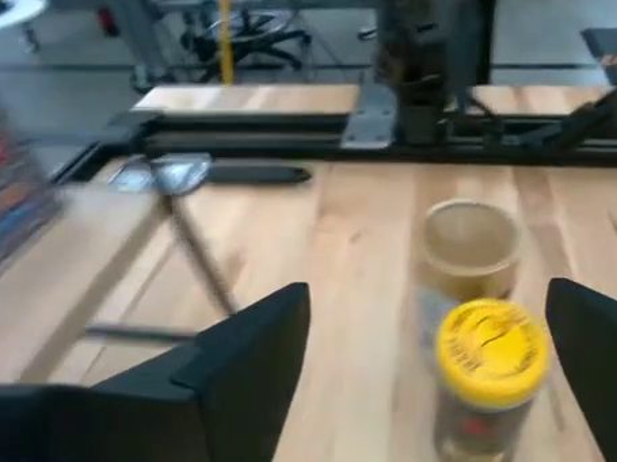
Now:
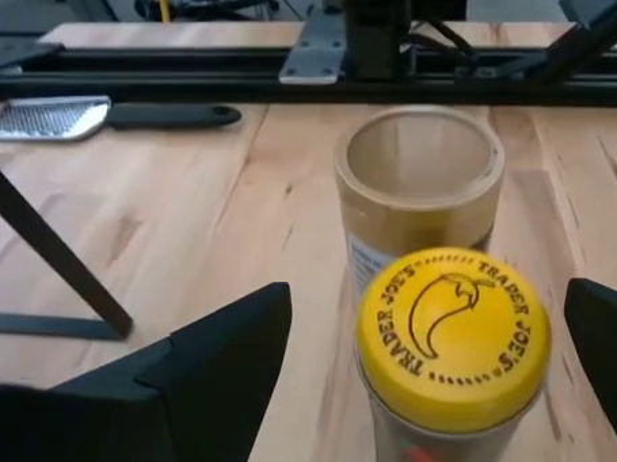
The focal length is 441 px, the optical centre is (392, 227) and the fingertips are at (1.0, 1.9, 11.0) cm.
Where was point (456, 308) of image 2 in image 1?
[494, 336]
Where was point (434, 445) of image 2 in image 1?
[480, 415]
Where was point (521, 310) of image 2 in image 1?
[532, 338]
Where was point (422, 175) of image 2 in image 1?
[469, 249]
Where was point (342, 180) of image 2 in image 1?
[421, 254]
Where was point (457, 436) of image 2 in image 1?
[494, 410]
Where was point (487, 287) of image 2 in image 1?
[512, 324]
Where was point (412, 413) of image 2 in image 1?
[469, 397]
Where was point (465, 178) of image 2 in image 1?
[498, 254]
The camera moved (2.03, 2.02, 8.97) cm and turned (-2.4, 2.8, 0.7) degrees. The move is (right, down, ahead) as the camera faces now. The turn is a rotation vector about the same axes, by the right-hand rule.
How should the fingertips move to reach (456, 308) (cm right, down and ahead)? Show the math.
In image 1: (494, 336)
Lens distortion: small
With the camera's turn undone = (494, 336) rotated by (2.4, -2.8, -0.7) degrees = (472, 315)
Shift in x = 472 - 456 = 16 px
Pixels from centre = 472 - 392 = 80 px
Depth = (focal length * move right - pixels from centre * move ahead) / shift = (441 * 2.03 - 80 * 8.97) / 16 = (895.23 - 717.6) / 16 = 177.63 / 16 = 11.1 cm
Right of the camera = (x - centre x) * depth / focal length = (456 - 392) * 11.1 / 441 = 1.6 cm
Down from the camera = (y - centre y) * depth / focal length = (308 - 227) * 11.1 / 441 = 2.0 cm
From the fingertips = (right, down, depth) - fingertips = (1.6, 2.0, 11.1) - (1.0, 1.9, 11.0) = (0.6, 0.1, 0.1) cm
If I closed now, would that point be between the fingertips? yes
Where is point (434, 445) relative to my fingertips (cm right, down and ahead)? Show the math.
In image 1: (480, 415)
Lens distortion: small
With the camera's turn undone = (480, 415) rotated by (2.4, -2.8, -0.7) degrees = (459, 391)
Shift in y = 391 - 445 = -54 px
Pixels from centre = 391 - 227 = 164 px
Depth = (focal length * move down - pixels from centre * move ahead) / shift = (441 * 2.02 - 164 * 8.97) / (-54) = (890.82 - 1471.08) / (-54) = -580.26 / (-54) = 10.7 cm
Right of the camera = (x - centre x) * depth / focal length = (434 - 392) * 10.7 / 441 = 1.0 cm
Down from the camera = (y - centre y) * depth / focal length = (445 - 227) * 10.7 / 441 = 5.3 cm
From the fingertips = (right, down, depth) - fingertips = (1.0, 5.3, 10.7) - (1.0, 1.9, 11.0) = (0.0, 3.4, -0.3) cm
If I closed now, would that point be between the fingertips? no
